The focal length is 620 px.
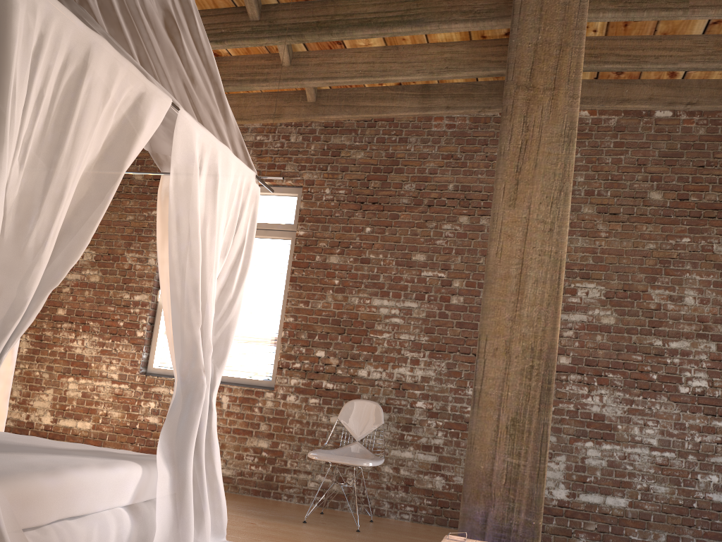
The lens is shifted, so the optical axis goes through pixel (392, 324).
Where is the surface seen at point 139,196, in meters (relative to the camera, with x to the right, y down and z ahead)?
(-2.34, -1.19, 5.77)

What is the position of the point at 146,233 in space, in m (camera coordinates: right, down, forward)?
(-2.25, -0.84, 5.70)

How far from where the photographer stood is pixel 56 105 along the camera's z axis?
209 cm

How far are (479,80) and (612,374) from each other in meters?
2.61

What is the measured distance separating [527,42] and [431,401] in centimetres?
305

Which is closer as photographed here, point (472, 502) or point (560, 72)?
point (472, 502)

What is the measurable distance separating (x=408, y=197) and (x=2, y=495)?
150 inches

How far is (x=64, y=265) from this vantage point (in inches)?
85.1

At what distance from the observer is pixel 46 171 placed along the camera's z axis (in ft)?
6.82

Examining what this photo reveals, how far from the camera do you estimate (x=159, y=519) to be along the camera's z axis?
2876 millimetres

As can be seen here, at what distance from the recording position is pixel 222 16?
14.4 feet

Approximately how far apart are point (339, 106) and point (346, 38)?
1.19 meters

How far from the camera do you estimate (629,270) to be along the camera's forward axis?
4740 mm

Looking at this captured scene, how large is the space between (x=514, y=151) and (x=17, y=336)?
184cm

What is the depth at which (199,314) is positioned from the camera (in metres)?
3.04

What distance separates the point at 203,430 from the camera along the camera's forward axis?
3.19 metres

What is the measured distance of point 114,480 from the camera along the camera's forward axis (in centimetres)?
276

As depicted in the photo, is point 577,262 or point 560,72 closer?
point 560,72

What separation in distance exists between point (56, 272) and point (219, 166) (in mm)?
1154

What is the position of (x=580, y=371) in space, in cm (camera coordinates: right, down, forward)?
(143, 35, 472)

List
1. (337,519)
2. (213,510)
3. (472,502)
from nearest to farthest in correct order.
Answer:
(472,502)
(213,510)
(337,519)

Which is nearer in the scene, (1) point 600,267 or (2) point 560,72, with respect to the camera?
(2) point 560,72

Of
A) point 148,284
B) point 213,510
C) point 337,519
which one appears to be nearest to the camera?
point 213,510
